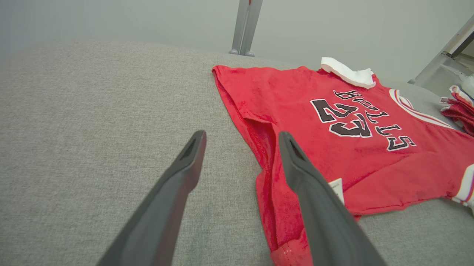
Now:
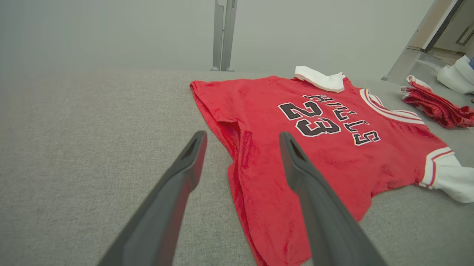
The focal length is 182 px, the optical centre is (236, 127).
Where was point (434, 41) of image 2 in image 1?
[463, 47]
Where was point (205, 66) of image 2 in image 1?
[224, 47]
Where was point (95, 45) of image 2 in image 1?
[108, 13]
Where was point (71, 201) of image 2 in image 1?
[70, 203]
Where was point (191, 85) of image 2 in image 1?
[213, 69]
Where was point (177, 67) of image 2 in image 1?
[194, 45]
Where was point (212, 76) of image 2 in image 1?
[235, 61]
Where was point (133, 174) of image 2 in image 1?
[145, 175]
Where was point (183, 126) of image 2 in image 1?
[205, 119]
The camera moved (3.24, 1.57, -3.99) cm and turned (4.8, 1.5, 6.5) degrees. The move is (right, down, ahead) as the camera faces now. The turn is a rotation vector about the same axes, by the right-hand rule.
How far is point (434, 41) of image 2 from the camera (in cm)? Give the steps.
Same point in image 1: (463, 47)
Lens distortion: too large to triangulate
Depth ~ 314.9 cm
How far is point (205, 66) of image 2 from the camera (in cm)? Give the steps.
Same point in image 1: (224, 47)
Lens distortion: small
Corrected for the turn = (224, 47) rotated by (-4.8, -1.5, -6.5) degrees = (212, 66)
Shift in x = 212 - 205 = 7 px, too small to triangulate
Depth ~ 75.7 cm
